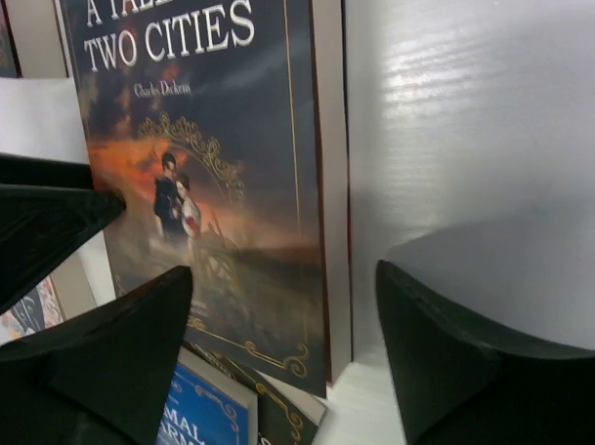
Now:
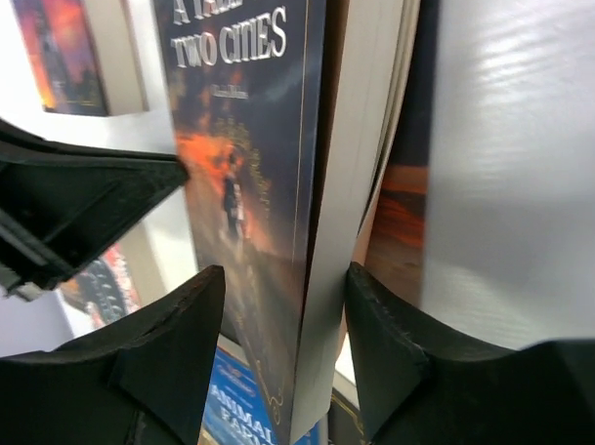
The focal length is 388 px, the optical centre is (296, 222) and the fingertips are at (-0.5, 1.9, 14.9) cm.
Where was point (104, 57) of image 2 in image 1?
[12, 12]
